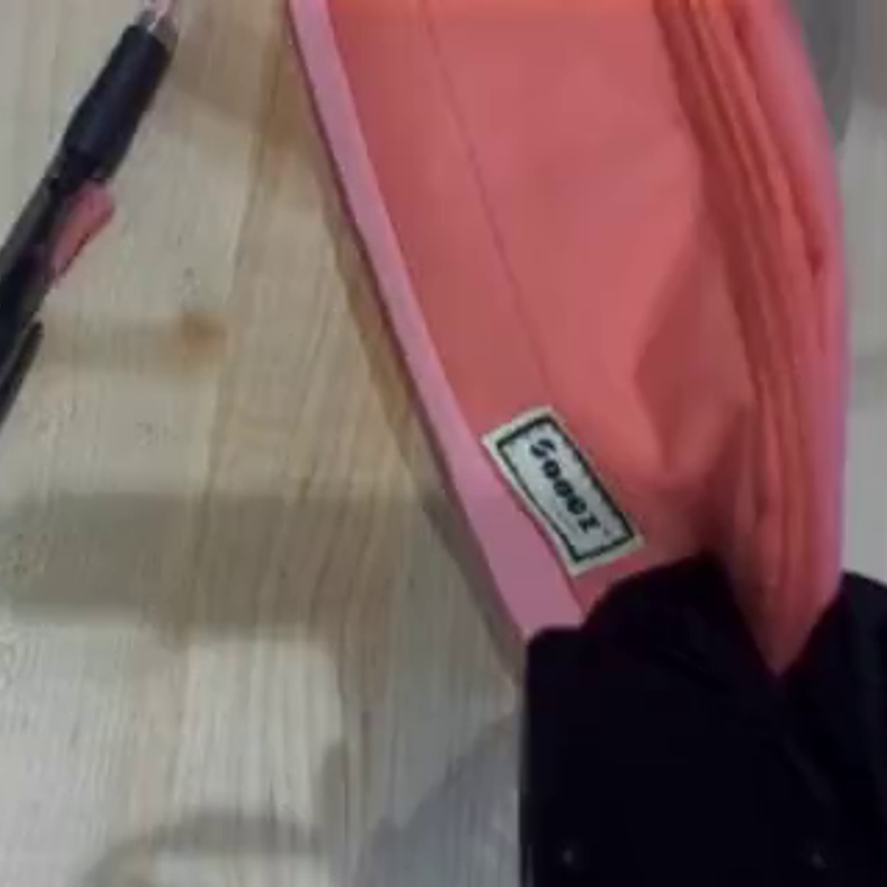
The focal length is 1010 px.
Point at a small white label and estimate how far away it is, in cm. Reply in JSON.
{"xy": [540, 457], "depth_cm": 20.6}
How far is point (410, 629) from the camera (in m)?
0.24
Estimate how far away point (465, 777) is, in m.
0.24
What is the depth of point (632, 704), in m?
0.14
